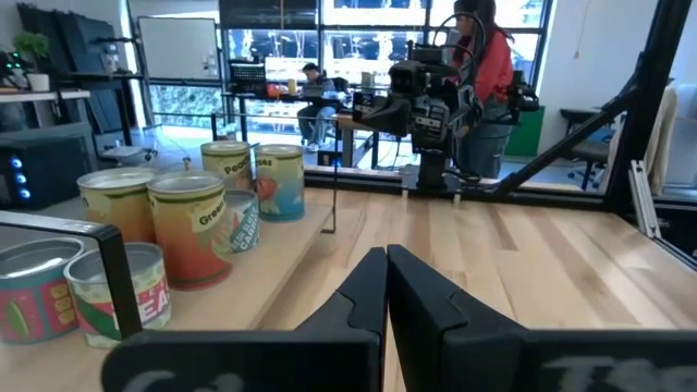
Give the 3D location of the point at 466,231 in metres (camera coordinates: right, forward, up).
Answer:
(0.194, 0.596, -0.055)

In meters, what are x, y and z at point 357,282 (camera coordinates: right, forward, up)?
(0.001, 0.079, -0.019)

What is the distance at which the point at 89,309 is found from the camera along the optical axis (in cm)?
26.1

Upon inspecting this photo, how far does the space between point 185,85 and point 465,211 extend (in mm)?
4505

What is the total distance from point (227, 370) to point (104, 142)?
4566 mm

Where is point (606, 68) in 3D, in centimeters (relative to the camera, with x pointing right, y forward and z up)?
(274.7, 376.9, 141.7)

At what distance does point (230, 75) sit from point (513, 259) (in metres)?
4.09

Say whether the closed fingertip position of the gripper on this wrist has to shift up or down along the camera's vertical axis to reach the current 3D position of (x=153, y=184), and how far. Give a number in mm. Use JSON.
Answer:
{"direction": "up", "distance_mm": 33}

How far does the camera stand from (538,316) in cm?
38.9

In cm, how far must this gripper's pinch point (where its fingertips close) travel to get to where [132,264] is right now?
26.3

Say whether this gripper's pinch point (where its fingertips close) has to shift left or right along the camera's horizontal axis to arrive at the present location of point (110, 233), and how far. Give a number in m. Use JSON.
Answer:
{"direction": "left", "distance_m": 0.118}

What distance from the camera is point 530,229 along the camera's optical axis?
615 mm

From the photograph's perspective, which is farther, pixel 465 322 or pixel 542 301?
pixel 542 301

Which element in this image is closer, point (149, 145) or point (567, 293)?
point (567, 293)

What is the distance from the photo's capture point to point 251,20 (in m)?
4.03

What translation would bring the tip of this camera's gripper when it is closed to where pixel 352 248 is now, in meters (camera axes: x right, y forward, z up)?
(-0.009, 0.416, -0.055)

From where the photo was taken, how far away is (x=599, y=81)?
12.517ft

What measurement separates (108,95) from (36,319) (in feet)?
14.32

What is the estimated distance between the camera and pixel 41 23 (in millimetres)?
3329

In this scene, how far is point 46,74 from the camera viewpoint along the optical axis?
2.96 meters

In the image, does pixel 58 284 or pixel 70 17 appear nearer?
pixel 58 284

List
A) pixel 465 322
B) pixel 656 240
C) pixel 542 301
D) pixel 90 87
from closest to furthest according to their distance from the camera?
pixel 465 322
pixel 542 301
pixel 656 240
pixel 90 87

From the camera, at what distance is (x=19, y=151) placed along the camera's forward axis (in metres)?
2.51

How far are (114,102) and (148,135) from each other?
594mm

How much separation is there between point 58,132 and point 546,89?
15.762ft

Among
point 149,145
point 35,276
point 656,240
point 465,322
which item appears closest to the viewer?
point 465,322

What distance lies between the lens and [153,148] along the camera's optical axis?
385.5cm
